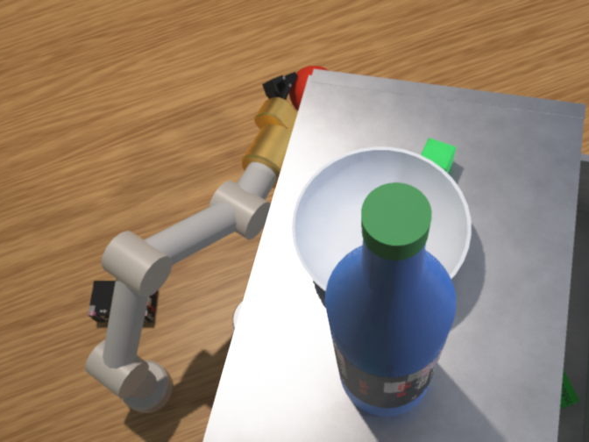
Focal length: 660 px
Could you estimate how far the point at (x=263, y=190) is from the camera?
920 mm

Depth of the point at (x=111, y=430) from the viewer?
1044 mm

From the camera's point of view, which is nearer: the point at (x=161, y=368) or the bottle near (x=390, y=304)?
the bottle near (x=390, y=304)

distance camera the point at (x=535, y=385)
534 mm

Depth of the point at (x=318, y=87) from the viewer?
683 mm

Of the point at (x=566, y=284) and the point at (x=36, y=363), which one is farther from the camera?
the point at (x=36, y=363)

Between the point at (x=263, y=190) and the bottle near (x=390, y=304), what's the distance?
597 mm

